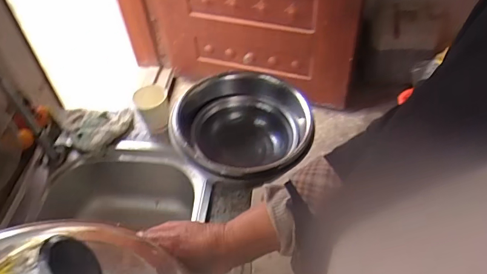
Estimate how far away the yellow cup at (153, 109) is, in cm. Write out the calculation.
Opposite edges: (151, 84), (151, 134)
Real size ≈ 10.7 cm
Size in pixels = 134 − 84 = 50 px
Focal length ≈ 420 px
Distance = focal length × real size ÷ size in pixels = 420 × 10.7 ÷ 50 = 89.9 cm
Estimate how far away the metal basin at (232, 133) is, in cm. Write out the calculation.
Opposite edges: (168, 125), (315, 125)
Real size ≈ 28.5 cm
Size in pixels = 315 − 168 = 147 px
Distance = focal length × real size ÷ size in pixels = 420 × 28.5 ÷ 147 = 81.4 cm
